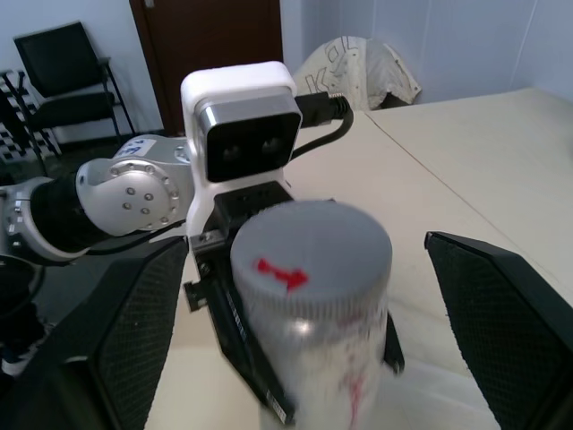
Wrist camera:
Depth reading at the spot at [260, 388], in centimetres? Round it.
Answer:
11 cm
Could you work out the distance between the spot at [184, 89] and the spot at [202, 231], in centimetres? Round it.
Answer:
7 cm
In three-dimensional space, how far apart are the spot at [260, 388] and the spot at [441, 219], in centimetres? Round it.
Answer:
37 cm
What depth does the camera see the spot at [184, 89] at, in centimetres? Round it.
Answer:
14 cm
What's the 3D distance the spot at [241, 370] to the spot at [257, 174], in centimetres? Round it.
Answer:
9 cm
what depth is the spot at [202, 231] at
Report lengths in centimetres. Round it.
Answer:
18 cm
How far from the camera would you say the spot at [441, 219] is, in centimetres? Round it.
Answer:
42 cm
